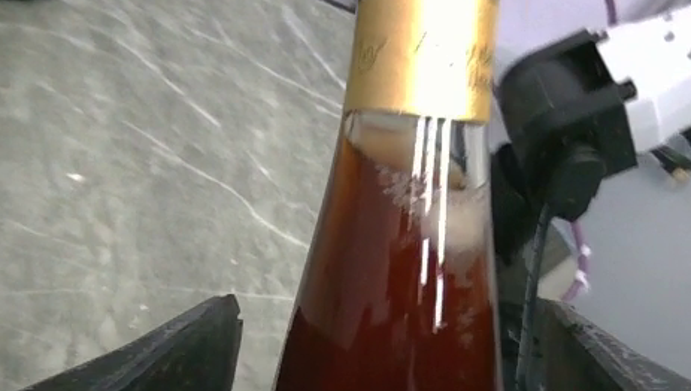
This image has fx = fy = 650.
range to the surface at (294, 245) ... 38.0 cm
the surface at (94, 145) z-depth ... 35.9 cm
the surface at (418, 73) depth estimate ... 11.6 cm
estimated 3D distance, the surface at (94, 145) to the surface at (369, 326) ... 28.3 cm
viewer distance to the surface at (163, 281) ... 32.6 cm
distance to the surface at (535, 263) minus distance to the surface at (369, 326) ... 31.2 cm
